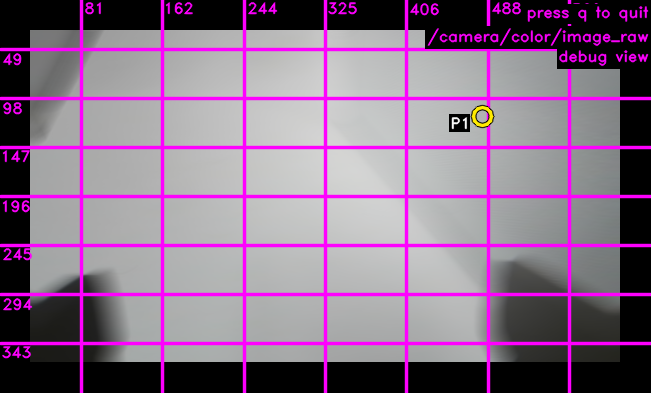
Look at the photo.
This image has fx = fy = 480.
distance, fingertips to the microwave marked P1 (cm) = 28.3
